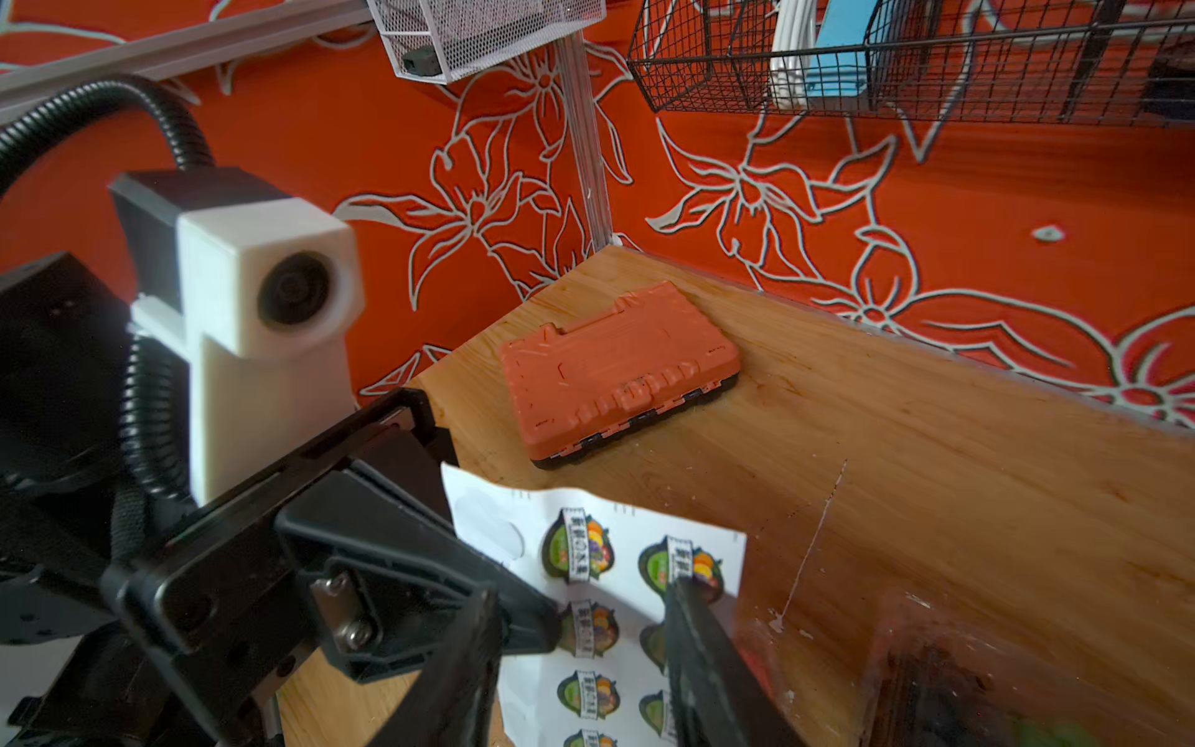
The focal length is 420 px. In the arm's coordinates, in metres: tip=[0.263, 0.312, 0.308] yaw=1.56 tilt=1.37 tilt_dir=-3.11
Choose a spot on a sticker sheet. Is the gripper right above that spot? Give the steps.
Sticker sheet: pixel (531, 686)
Where the gripper would land: (602, 635)
Offset right in the picture: about -0.025 m
Offset up in the picture: about -0.003 m
Picture right, in the arm's axes = (cos(yaw), sin(yaw)) = (cos(1.56), sin(1.56)) = (0.011, 1.000)
Picture up, in the arm's axes = (-sin(yaw), cos(yaw)) = (-1.000, 0.011)
Move = offset right * picture right + offset up * picture up = -0.025 * (0.011, 1.000) + (-0.003) * (-1.000, 0.011) = (0.003, -0.025) m
New position = tip + move = (0.263, 0.312) + (0.003, -0.025) = (0.266, 0.287) m
Length of the move = sqrt(0.003^2 + (-0.025)^2) = 0.025 m
Lined up (within 0.02 m)? 0.025 >= 0.02, so no
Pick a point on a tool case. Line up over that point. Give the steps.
Tool case: pixel (615, 375)
Where the gripper would land: (602, 635)
Offset right in the picture: about -0.015 m (measured parallel to the ground, though from here the point appears right of the landing spot)
Offset up in the picture: about 0.337 m
Picture right, in the arm's axes = (cos(yaw), sin(yaw)) = (cos(1.56), sin(1.56)) = (0.011, 1.000)
Picture up, in the arm's axes = (-sin(yaw), cos(yaw)) = (-1.000, 0.011)
Move = offset right * picture right + offset up * picture up = -0.015 * (0.011, 1.000) + 0.337 * (-1.000, 0.011) = (-0.337, -0.011) m
New position = tip + move = (0.263, 0.312) + (-0.337, -0.011) = (-0.074, 0.301) m
Length of the move = sqrt((-0.337)^2 + (-0.011)^2) = 0.337 m
Lined up to begin with (within 0.02 m)? 0.337 >= 0.02, so no
